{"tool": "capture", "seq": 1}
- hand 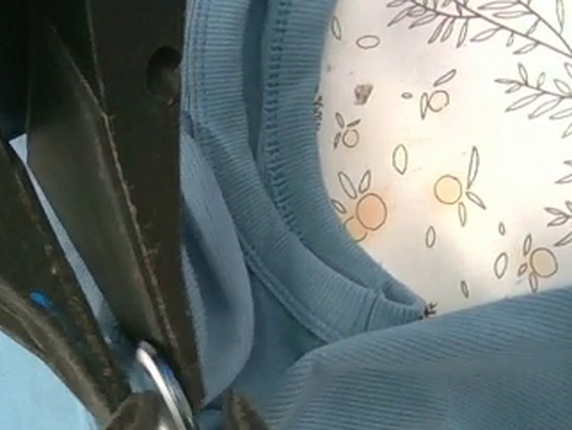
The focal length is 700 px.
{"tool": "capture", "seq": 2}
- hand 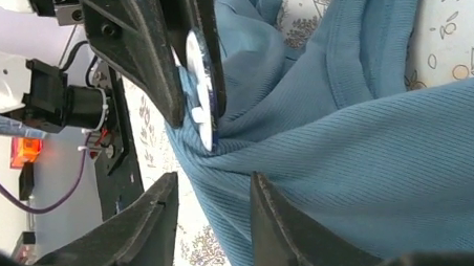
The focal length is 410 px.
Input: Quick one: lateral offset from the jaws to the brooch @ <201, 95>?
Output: 4 mm to the left
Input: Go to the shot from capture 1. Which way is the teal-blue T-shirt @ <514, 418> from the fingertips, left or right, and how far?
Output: 92 mm to the right
